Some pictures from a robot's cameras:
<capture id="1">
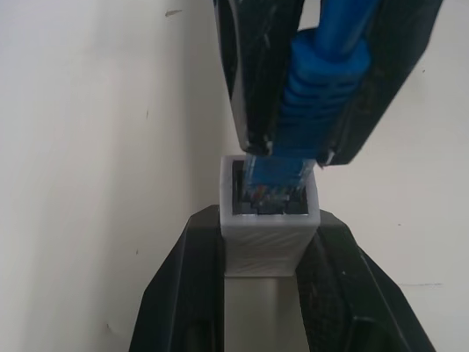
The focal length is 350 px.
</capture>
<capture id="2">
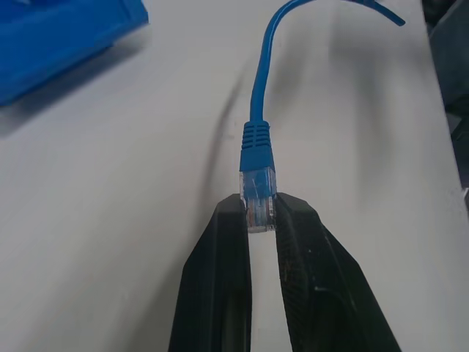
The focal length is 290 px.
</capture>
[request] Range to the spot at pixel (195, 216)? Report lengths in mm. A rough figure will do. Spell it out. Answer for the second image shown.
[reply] One hundred forty-five millimetres
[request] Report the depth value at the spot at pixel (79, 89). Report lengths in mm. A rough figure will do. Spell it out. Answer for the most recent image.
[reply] One hundred eighty-three millimetres
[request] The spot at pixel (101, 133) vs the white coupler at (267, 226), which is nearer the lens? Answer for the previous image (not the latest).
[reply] The white coupler at (267, 226)
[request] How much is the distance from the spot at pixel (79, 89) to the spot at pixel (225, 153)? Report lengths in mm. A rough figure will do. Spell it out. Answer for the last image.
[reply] One hundred two millimetres
